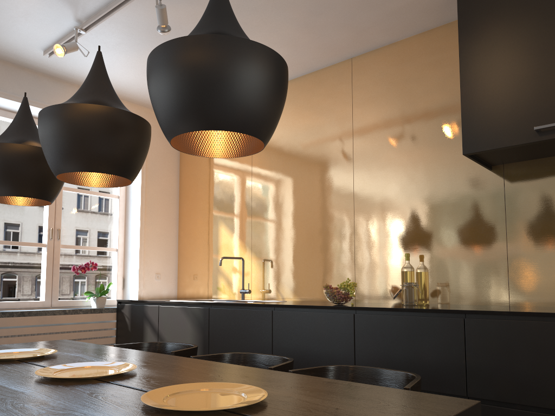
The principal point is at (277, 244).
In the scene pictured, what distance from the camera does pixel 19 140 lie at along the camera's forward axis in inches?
86.1

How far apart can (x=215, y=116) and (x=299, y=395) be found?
2.75 feet

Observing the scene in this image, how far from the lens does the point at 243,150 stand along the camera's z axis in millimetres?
1532

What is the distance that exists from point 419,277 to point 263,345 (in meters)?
1.16

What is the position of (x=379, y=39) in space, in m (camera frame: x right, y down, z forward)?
(0.74, -1.48, 3.48)

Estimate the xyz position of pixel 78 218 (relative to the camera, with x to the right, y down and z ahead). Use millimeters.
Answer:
(-20446, -2671, 49198)

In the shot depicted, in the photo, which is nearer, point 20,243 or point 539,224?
point 539,224

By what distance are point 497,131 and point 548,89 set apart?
296 millimetres

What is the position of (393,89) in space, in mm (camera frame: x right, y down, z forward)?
(847, -1125, 3491)

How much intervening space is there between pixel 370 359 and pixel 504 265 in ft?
3.39

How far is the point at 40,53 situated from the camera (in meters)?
3.68

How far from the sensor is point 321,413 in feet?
4.04

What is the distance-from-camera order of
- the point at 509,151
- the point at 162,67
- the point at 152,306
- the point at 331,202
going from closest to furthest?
the point at 162,67, the point at 509,151, the point at 331,202, the point at 152,306

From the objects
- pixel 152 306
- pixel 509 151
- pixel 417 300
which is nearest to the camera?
pixel 509 151

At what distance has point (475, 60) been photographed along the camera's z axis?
2.64 metres

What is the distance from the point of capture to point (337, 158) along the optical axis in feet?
12.4

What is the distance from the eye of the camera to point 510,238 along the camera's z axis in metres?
2.90

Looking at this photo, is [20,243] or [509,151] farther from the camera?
[20,243]

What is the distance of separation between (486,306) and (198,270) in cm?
280

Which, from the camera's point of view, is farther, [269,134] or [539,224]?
[539,224]

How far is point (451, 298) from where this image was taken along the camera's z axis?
3112 millimetres

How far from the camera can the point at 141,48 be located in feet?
11.8

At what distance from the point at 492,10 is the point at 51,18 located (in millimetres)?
2750
